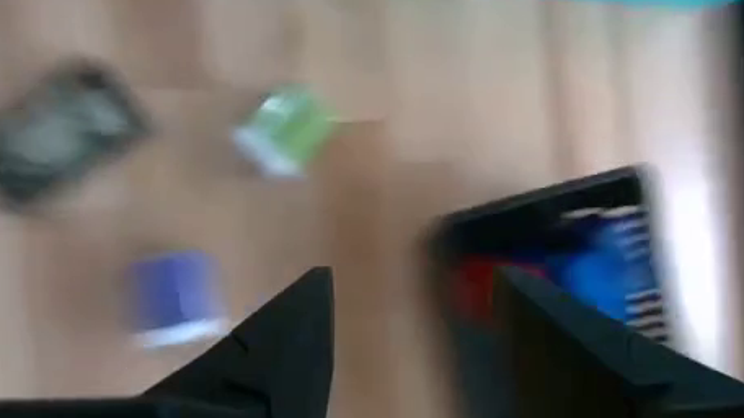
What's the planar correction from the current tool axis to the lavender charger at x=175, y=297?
In the gripper's frame, pointing the fingers straight at the lavender charger at x=175, y=297 calls for a shift of 8.7 cm to the left and 5.3 cm down.

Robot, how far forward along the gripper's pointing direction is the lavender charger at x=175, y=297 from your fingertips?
Approx. 8.0 cm.

